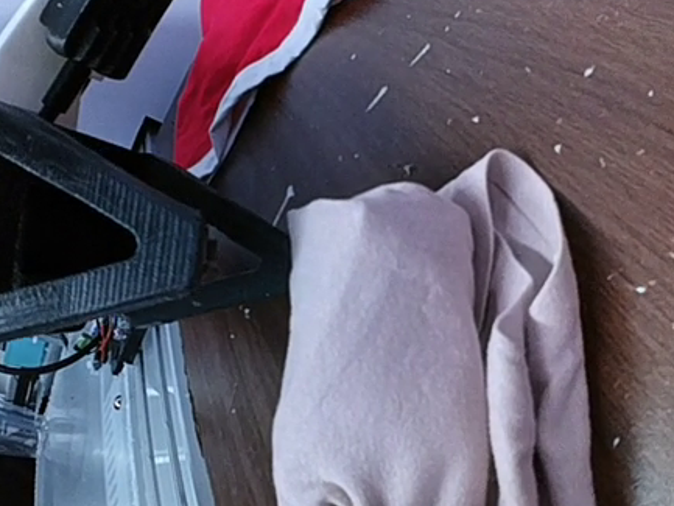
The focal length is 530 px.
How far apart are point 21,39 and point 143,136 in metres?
0.43

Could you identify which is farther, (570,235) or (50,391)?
(50,391)

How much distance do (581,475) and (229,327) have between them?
168mm

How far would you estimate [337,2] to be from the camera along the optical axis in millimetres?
233

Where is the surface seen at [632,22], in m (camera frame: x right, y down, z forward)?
(0.066, -0.052, 0.098)

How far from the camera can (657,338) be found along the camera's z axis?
0.08 meters

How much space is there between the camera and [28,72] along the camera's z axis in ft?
0.49

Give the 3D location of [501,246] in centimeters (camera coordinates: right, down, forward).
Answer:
(3.3, -0.1, 10.3)

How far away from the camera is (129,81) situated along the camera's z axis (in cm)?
52.6

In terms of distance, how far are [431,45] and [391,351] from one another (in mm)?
112

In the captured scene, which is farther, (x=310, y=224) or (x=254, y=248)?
(x=254, y=248)

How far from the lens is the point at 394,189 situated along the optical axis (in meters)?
0.10

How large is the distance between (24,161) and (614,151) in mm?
132

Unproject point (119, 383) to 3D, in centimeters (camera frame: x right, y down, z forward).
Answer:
(-15.0, 8.9, 33.5)

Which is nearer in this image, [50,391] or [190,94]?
[190,94]

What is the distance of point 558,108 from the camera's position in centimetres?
11.1

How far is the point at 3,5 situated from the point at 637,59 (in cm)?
58.2

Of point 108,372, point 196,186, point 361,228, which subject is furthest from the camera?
point 108,372

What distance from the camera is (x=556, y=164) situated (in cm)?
10.8

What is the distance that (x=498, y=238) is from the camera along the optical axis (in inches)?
4.09

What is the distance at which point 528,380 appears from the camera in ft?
0.28

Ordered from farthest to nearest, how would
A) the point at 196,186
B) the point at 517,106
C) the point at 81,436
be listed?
the point at 81,436
the point at 196,186
the point at 517,106
